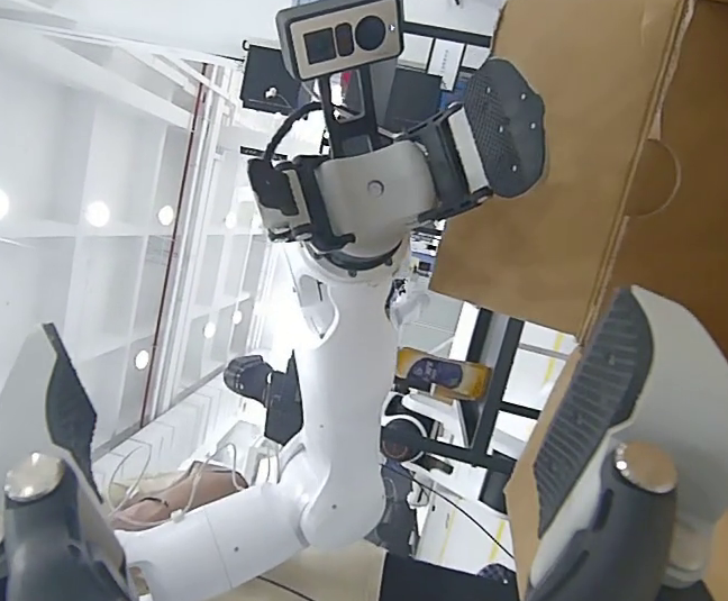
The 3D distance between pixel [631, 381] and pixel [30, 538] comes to 8.6 cm.
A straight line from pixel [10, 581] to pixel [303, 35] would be 28.1 cm long.
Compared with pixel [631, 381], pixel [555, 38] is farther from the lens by 28.5 cm.
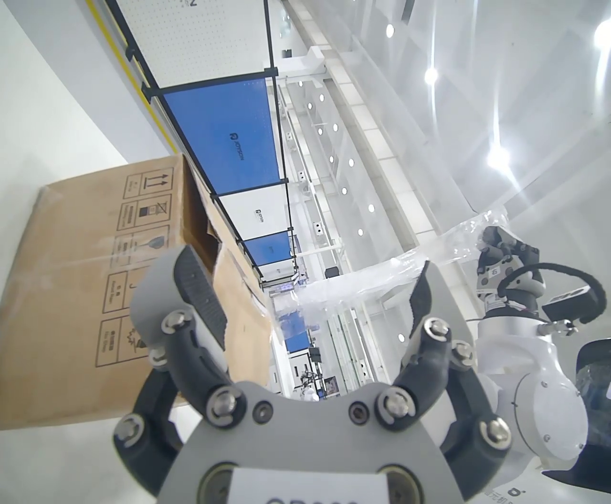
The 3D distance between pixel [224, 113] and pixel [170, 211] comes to 250.2 cm.
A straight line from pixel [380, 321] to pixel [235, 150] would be 620.3 cm long.
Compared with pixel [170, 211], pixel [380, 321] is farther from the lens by 672.0 cm.
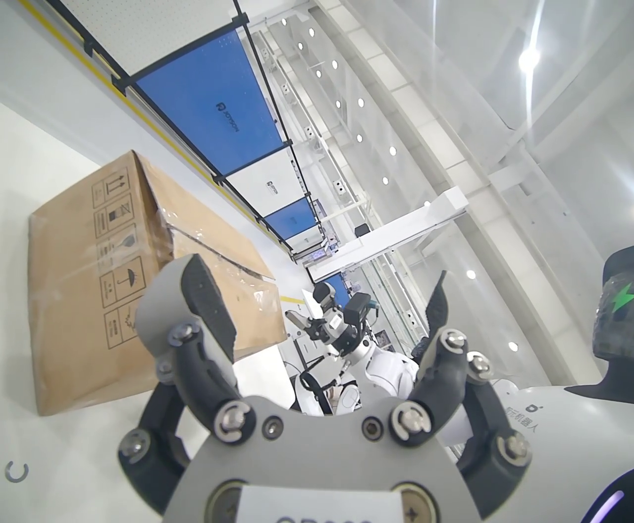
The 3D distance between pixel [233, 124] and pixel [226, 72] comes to 55.3 cm.
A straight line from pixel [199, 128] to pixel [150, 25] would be 93.8 cm long.
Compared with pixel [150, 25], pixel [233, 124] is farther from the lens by 102.7 cm.
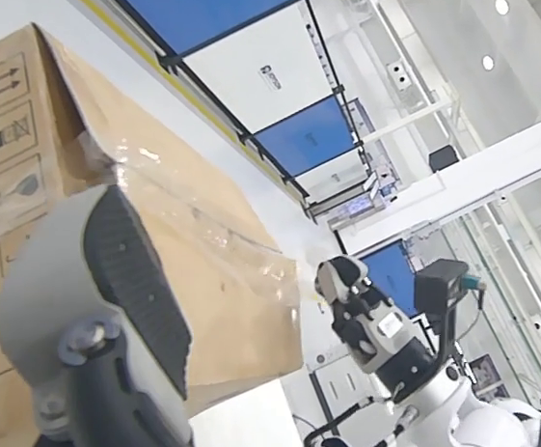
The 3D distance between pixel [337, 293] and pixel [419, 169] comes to 655.4 cm.
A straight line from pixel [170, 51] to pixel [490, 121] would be 490.2 cm long.
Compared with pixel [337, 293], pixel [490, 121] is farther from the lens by 579.1 cm.
